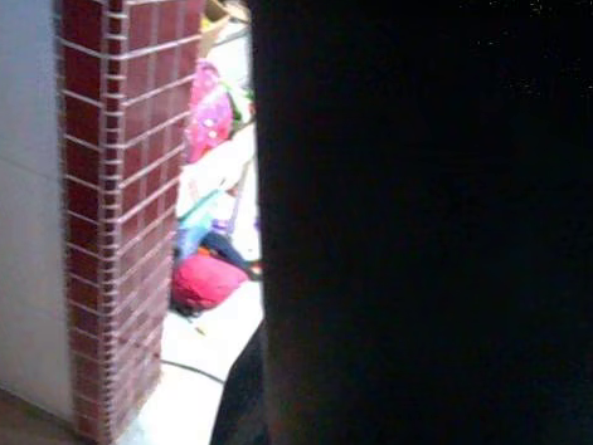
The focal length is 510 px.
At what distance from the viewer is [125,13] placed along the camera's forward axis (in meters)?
0.486

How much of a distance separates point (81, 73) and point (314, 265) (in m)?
0.537

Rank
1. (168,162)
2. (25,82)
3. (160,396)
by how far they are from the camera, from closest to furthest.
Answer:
(25,82) < (168,162) < (160,396)

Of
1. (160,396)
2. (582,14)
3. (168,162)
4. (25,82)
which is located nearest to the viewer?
(582,14)

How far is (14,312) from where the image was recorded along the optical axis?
79.6 centimetres

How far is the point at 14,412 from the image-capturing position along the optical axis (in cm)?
90.3

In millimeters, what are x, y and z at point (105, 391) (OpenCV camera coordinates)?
(-295, 262, 797)

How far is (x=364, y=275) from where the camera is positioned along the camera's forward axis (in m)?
0.060

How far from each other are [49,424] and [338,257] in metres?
1.007

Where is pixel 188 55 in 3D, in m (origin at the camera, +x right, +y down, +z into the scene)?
(-0.130, -0.203, 0.629)

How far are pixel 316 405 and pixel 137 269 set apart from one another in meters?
0.696

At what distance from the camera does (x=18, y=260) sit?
28.64 inches

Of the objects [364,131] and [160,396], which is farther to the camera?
[160,396]

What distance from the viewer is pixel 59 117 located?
56.6 centimetres

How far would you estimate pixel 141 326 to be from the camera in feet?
2.692

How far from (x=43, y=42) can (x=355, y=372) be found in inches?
22.58

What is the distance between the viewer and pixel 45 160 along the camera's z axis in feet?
2.004

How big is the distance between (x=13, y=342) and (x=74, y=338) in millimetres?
162

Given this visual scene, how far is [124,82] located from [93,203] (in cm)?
15.5

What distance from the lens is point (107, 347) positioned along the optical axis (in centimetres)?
74.1

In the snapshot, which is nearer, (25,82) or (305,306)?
(305,306)

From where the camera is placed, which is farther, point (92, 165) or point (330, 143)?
point (92, 165)

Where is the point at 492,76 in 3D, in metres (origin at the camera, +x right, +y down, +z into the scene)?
(0.020, -0.015, 0.051)
